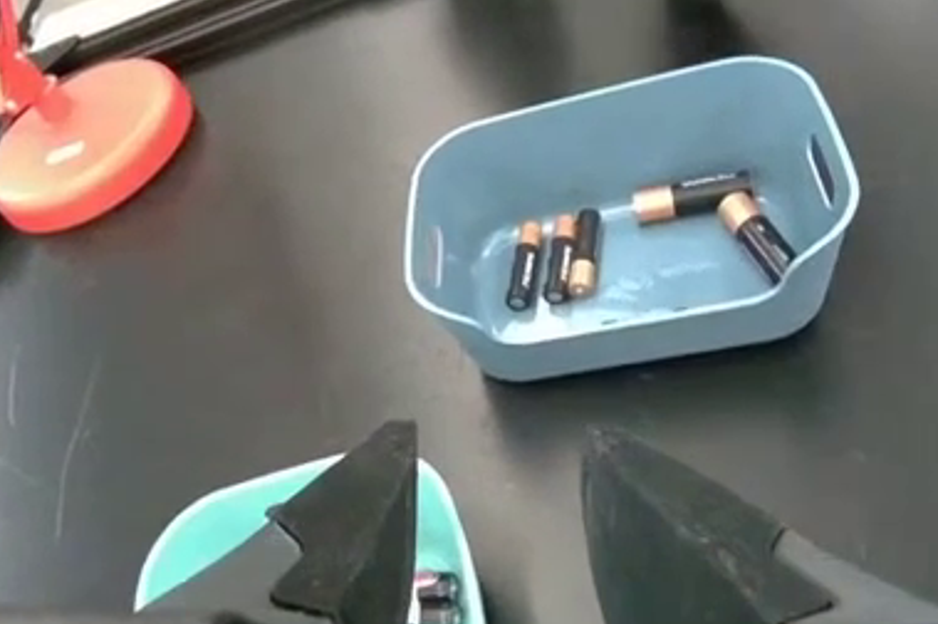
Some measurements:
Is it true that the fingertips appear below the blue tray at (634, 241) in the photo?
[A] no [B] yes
[B] yes
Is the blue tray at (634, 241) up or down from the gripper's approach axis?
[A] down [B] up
[A] down
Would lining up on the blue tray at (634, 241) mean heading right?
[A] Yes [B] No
[A] Yes
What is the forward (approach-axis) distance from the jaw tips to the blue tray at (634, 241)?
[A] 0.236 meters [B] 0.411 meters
[A] 0.236 meters
